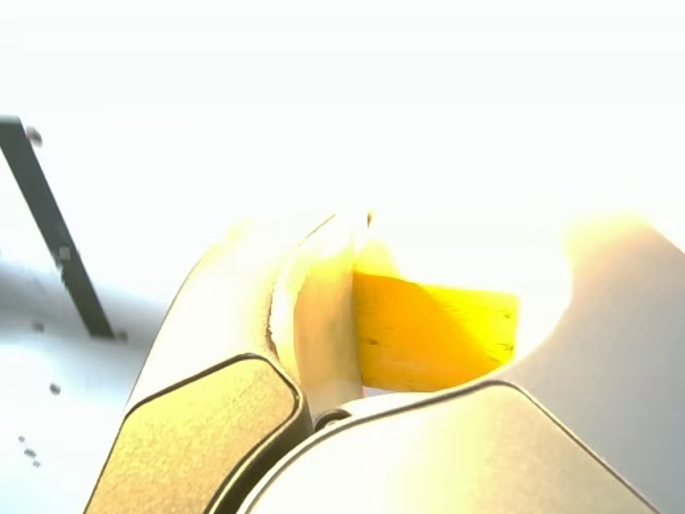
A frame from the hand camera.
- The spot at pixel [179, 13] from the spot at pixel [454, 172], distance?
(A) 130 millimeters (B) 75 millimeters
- A
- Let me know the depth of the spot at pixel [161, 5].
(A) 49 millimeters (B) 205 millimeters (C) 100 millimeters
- B
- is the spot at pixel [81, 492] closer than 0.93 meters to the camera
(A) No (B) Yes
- B
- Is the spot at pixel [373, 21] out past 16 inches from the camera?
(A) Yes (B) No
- B
